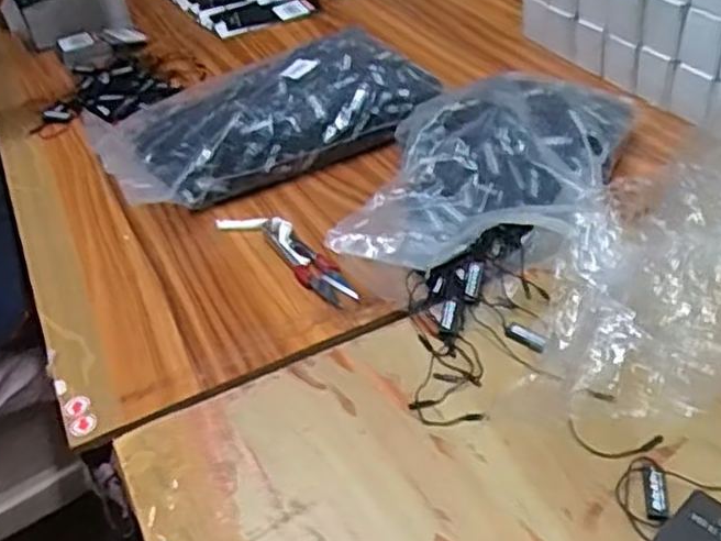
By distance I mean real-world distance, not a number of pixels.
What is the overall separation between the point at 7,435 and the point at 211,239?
1.716 feet

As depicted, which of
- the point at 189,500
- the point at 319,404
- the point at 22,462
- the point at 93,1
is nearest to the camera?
the point at 189,500

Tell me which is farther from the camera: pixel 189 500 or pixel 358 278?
pixel 358 278

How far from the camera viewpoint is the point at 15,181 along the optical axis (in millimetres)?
654

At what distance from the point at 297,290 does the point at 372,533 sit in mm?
189

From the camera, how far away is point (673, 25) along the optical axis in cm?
58.6

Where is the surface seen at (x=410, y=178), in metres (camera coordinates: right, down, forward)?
(0.034, -0.062, 0.527)

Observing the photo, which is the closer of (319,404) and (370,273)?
(319,404)

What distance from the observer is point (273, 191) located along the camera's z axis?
0.596 metres

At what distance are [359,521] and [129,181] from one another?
1.141 feet

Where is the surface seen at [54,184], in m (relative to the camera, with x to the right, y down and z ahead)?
(-0.256, -0.072, 0.650)

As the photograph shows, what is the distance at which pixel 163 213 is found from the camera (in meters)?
0.588

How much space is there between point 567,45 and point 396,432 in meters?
0.444

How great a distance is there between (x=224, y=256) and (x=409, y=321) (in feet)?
0.519

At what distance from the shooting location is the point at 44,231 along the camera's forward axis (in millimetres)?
591

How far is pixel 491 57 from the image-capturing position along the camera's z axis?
0.750 meters

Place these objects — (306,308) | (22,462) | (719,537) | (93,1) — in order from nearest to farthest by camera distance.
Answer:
(719,537), (306,308), (93,1), (22,462)

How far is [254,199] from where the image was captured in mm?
593

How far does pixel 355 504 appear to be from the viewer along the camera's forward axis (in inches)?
14.34

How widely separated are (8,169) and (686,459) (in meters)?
0.579

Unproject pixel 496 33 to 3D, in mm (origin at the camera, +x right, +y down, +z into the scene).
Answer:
(139, -243, 794)

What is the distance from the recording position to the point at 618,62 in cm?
64.9

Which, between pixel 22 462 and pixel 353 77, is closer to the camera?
pixel 353 77
